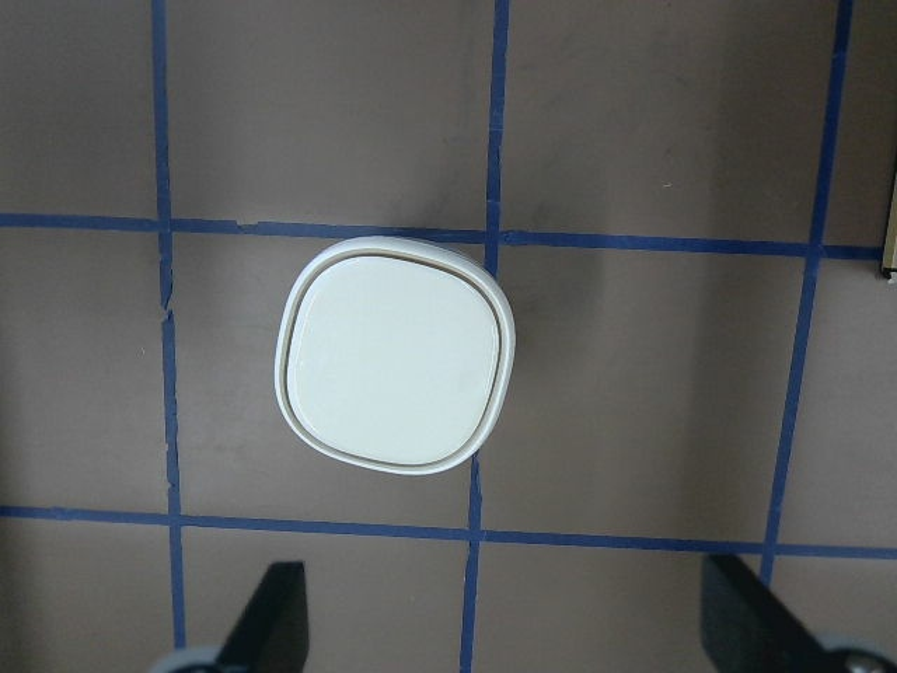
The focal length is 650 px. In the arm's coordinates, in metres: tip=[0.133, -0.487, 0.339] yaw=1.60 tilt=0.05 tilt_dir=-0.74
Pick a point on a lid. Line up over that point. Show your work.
Lid: at (397, 340)
Going straight down, the gripper lands at: (486, 394)
Offset right in the image ≈ -0.049 m
Offset up in the image ≈ 0.031 m
Image right, in the arm's axes = (cos(yaw), sin(yaw)) = (cos(1.60), sin(1.60)) = (-0.029, 1.000)
Image up, in the arm's axes = (-sin(yaw), cos(yaw)) = (-1.000, -0.029)
Move = offset right × image right + offset up × image up = -0.049 × (-0.029, 1.000) + 0.031 × (-1.000, -0.029) = (-0.030, -0.050) m
Target = tip + move = (0.133, -0.487) + (-0.030, -0.050) = (0.103, -0.537) m
Length of the move = √((-0.030)² + (-0.050)²) = 0.058 m
Lined up before the move (within 0.02 m)? 0.058 ≥ 0.02, so no
